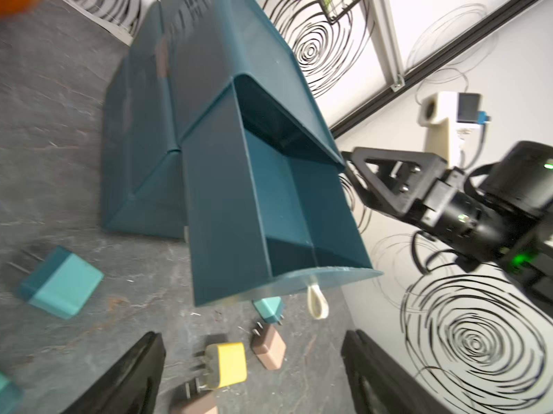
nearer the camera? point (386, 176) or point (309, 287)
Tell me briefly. point (309, 287)
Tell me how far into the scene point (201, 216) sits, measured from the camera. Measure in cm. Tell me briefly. Point (201, 216) sits about 13.8 cm away.
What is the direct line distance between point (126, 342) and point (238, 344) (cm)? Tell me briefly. Close to 13.3 cm.
